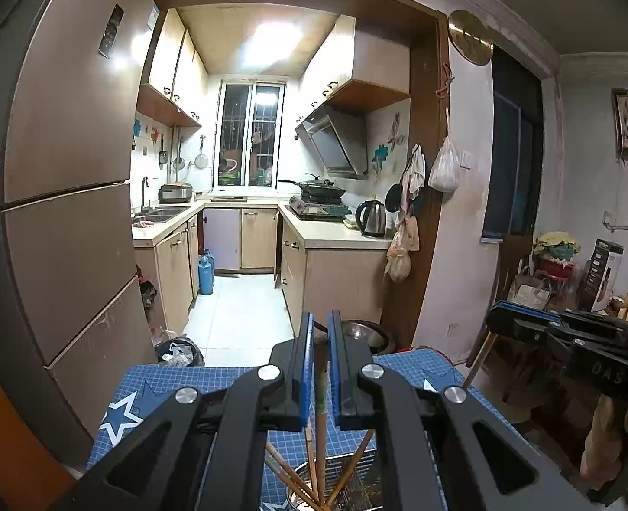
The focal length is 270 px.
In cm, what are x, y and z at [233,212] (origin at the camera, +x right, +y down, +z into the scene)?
(-84.1, -44.3, 266.0)

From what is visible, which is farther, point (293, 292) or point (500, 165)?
point (293, 292)

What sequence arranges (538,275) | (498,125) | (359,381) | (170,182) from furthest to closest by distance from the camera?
(170,182) > (538,275) > (498,125) > (359,381)

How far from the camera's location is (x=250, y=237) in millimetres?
2754

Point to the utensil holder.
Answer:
(341,486)

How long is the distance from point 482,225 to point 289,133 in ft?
8.214

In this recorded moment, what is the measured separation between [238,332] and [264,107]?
2.611 metres

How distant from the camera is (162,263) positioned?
132.3cm

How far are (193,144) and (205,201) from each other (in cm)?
77.6

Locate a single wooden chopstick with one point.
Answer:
(321, 387)

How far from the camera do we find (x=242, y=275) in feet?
9.495

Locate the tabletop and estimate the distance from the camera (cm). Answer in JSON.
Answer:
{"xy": [168, 378], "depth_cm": 46.3}

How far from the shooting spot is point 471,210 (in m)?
1.222

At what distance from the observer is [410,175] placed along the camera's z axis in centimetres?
121.0

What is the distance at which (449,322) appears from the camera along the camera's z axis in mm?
1426

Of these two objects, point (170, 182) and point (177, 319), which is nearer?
point (177, 319)

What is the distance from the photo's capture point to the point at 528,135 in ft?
4.337

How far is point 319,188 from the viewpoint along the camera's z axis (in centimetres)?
192.5

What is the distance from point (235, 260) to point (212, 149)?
4.435 ft

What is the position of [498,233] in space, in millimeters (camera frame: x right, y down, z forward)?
(1176, -142, 1397)
